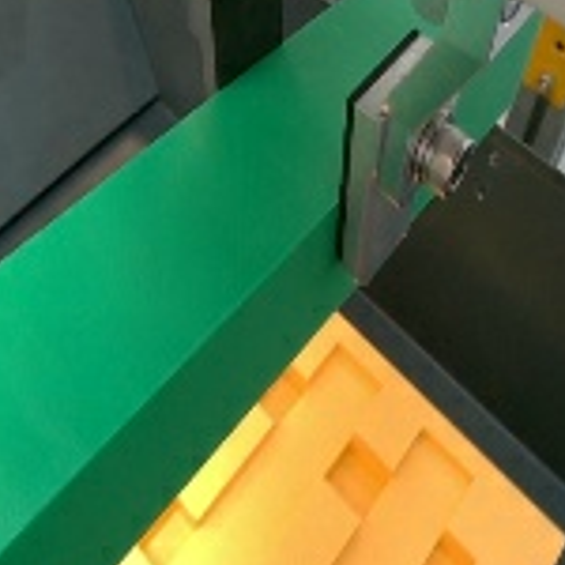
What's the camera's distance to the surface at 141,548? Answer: 370 millimeters
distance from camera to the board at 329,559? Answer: 348 millimeters
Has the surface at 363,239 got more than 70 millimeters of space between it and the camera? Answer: Yes
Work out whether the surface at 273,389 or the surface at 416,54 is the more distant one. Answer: The surface at 273,389
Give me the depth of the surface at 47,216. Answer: 529 millimeters
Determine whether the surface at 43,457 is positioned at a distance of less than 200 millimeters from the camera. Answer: Yes
